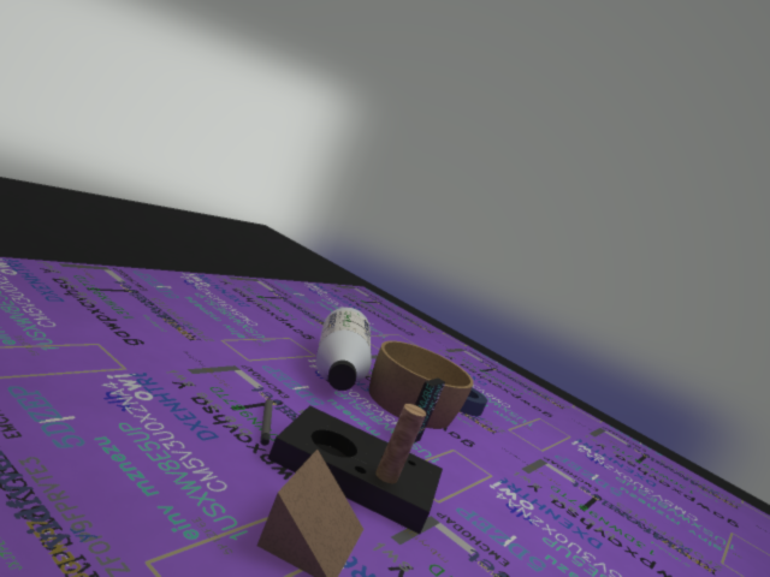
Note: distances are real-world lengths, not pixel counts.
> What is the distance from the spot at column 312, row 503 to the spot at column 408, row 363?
37.7 centimetres
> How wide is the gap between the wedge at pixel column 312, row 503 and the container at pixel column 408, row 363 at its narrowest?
22.6 centimetres
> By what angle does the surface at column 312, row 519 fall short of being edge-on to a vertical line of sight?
53 degrees
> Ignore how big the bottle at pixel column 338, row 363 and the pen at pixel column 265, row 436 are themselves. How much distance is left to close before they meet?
7.0 centimetres
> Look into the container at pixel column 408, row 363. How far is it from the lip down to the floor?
5.4 centimetres
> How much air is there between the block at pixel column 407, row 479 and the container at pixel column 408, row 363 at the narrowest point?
11.4 centimetres
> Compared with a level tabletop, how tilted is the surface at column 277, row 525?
90 degrees
